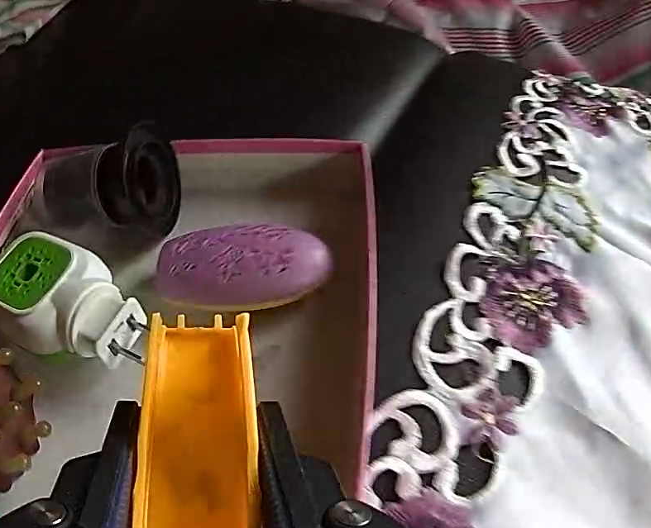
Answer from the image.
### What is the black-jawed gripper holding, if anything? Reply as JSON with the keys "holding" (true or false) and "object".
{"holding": true, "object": "orange plastic channel-shaped piece"}

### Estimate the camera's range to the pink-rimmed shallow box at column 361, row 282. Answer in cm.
20.7

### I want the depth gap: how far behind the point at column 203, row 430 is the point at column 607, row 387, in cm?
10.7

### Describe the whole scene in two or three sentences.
An open box with a pink rim sits on a dark, shiny surface and has several small items inside, including a purple oval object and a white and green plug-in device. To the right is a white cloth with a cut-out border of embroidered purple flowers, and a striped fabric shows at the top. In the foreground, black gripper jaws are around an orange plastic piece.

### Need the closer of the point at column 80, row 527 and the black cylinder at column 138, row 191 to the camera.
point at column 80, row 527

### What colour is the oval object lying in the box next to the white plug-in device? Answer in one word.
Purple

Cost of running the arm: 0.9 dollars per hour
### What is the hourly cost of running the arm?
0.9 dollars per hour

